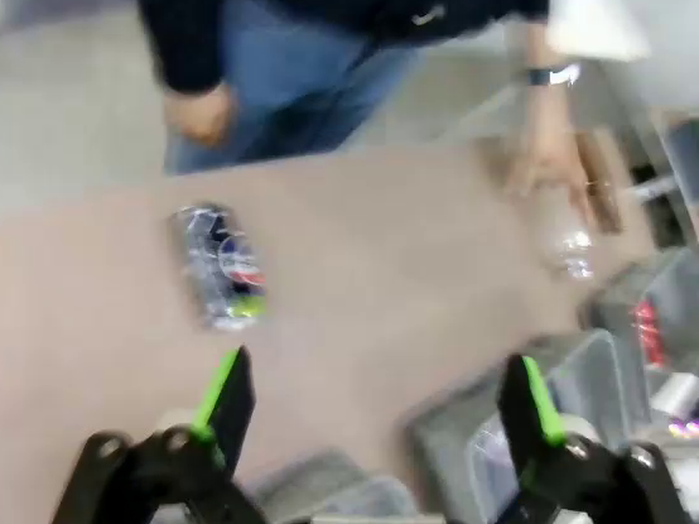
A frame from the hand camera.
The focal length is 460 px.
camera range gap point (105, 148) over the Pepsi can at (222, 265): 78.2 cm.
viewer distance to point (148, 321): 40.9 cm.
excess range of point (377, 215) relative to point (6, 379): 21.5 cm.
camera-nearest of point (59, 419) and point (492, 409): Point (59, 419).
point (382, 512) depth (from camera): 37.2 cm.
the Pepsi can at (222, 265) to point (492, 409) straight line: 29.7 cm.
